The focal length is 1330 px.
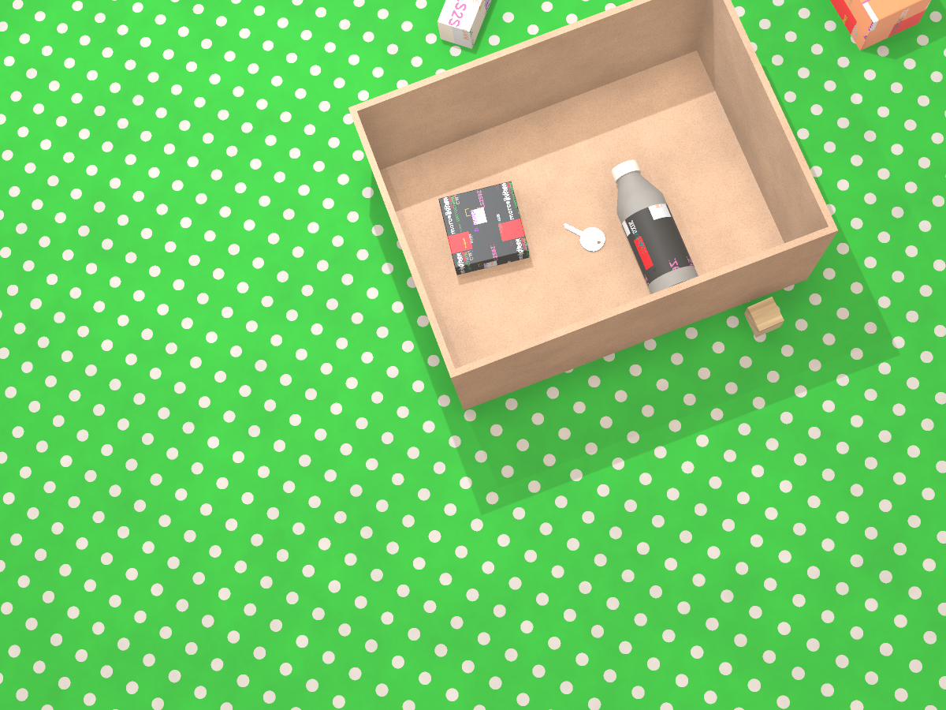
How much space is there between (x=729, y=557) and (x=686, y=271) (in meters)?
0.302

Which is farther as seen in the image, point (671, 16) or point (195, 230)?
point (195, 230)

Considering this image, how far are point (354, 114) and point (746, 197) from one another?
44.7cm

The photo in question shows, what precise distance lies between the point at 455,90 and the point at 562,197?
0.609ft

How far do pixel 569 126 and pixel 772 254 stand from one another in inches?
12.89

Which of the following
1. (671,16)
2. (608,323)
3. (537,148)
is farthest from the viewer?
(537,148)

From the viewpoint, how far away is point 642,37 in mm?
1427

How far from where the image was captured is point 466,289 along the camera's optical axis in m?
1.468

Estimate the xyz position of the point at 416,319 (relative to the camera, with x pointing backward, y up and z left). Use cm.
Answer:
(-146.8, 3.9, 6.2)

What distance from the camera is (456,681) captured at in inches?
54.25

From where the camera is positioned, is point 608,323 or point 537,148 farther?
point 537,148

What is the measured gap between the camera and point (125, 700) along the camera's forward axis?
4.581ft

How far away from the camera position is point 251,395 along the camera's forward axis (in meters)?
1.461

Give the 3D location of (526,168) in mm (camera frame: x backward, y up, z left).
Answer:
(-1495, 210, -60)

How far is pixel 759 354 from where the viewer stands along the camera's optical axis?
4.702 ft

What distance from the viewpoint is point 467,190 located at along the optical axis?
1.494m

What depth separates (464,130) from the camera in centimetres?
148.8
